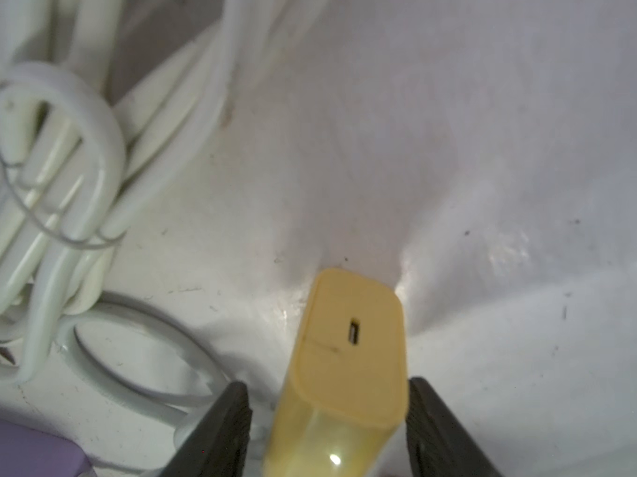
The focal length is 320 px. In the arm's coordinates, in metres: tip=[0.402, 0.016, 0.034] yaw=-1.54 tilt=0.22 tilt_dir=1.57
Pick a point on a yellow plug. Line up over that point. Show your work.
Yellow plug: at (344, 398)
Spot straight below the gripper: (326, 400)
Gap right in the picture ≈ 0.008 m
Gap up in the picture ≈ 0.028 m
Picture right, in the arm's axes = (cos(yaw), sin(yaw)) = (cos(-1.54), sin(-1.54)) = (0.031, -1.000)
Picture up, in the arm's axes = (-sin(yaw), cos(yaw)) = (1.000, 0.031)
Move = gap right × picture right + gap up × picture up = 0.008 × (0.031, -1.000) + 0.028 × (1.000, 0.031) = (0.028, -0.007) m
Target = tip + move = (0.402, 0.016) + (0.028, -0.007) = (0.430, 0.009) m
Length of the move = √(0.028² + (-0.007)²) = 0.029 m
Lined up before the move (within 0.02 m)? 0.029 ≥ 0.02, so no
